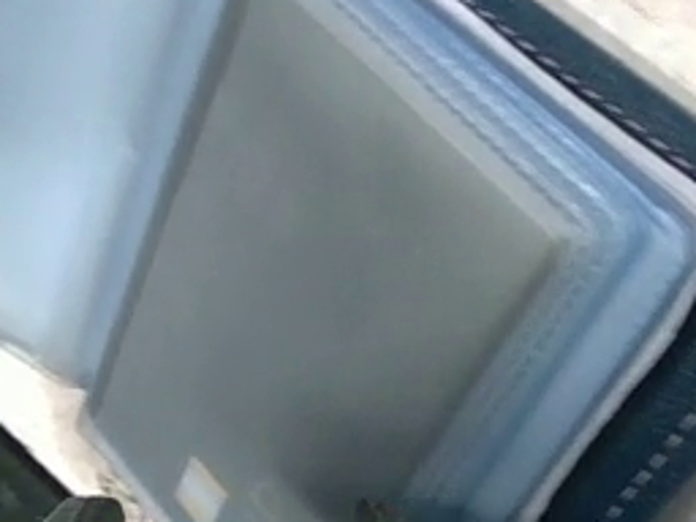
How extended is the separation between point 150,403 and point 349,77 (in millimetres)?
66

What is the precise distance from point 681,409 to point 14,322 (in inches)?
4.49

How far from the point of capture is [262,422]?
0.165 metres

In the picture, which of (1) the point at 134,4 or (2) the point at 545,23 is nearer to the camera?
(2) the point at 545,23

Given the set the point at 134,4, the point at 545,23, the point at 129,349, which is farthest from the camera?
the point at 129,349

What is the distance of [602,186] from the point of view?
12.6cm

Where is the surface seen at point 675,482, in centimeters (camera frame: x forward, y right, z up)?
(13.3, 3.7, -2.5)

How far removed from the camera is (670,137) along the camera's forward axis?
0.123 meters

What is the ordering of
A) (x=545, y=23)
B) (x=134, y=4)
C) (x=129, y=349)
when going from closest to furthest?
1. (x=545, y=23)
2. (x=134, y=4)
3. (x=129, y=349)

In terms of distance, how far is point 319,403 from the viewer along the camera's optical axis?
0.157 metres

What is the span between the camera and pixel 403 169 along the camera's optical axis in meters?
0.139

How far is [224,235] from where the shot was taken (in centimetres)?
16.0

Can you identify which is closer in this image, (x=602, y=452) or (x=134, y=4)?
(x=602, y=452)

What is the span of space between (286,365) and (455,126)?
0.043 metres

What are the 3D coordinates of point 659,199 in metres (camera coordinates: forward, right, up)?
(0.123, 0.031, 0.006)

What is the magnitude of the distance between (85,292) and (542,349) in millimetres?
80

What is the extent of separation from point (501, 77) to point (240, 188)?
41 mm

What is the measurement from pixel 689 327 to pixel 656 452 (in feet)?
0.053

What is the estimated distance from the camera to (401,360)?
14.6 cm

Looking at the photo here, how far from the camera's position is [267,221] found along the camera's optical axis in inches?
6.08

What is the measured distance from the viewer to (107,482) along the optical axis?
21.6cm

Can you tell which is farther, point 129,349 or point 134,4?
point 129,349

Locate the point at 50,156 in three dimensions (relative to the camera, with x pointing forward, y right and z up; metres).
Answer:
(0.176, -0.045, 0.015)
